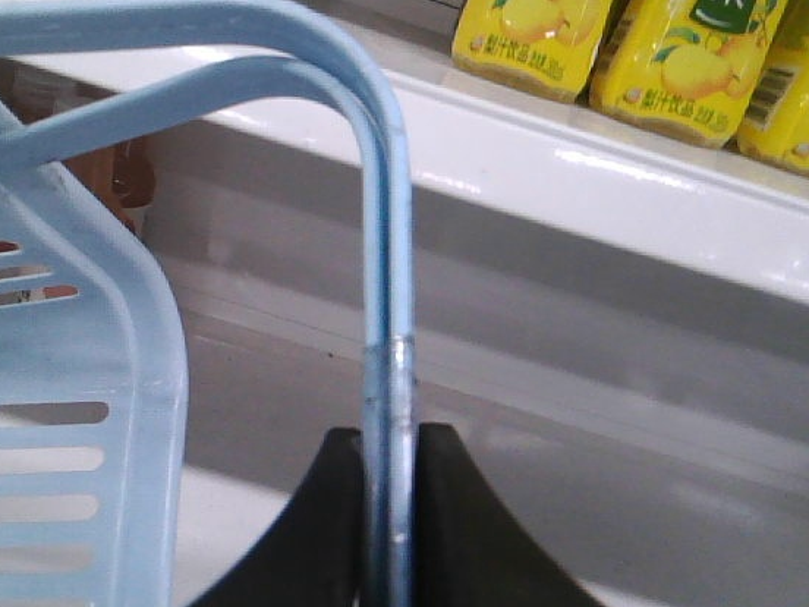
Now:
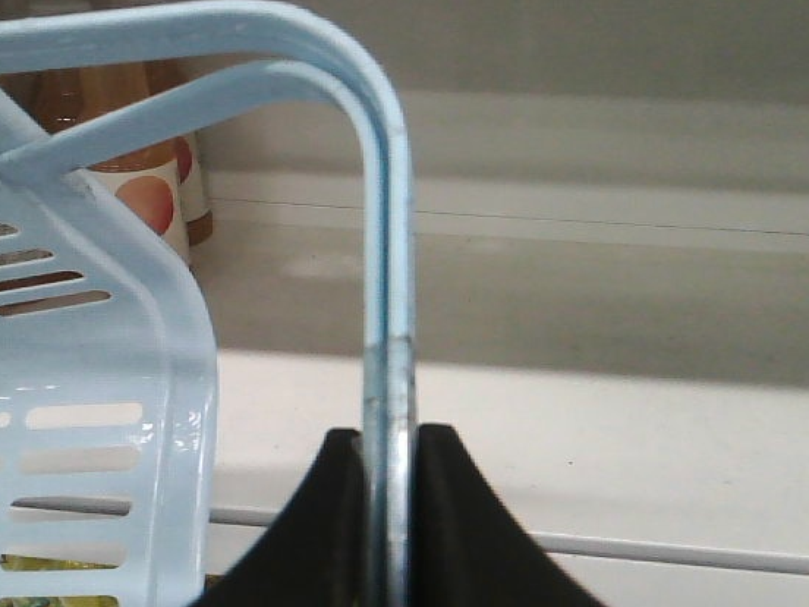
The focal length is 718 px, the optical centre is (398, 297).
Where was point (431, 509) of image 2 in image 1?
on the gripper
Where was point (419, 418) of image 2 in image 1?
hidden
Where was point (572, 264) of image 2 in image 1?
[468, 416]
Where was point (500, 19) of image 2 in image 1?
hidden
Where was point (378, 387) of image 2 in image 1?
moved
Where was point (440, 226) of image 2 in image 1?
[354, 349]
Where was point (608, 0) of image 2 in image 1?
hidden
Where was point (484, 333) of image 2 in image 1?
hidden
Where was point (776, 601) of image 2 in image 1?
out of view
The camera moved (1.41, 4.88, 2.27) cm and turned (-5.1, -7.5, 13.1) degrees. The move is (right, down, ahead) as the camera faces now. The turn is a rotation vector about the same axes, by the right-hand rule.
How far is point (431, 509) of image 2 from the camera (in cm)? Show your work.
Same point in image 1: it moves with the camera, so can't triangulate
Depth ≈ 9.0 cm
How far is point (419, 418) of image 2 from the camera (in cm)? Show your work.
Same point in image 1: hidden, so can't triangulate
Depth ≈ 39.9 cm
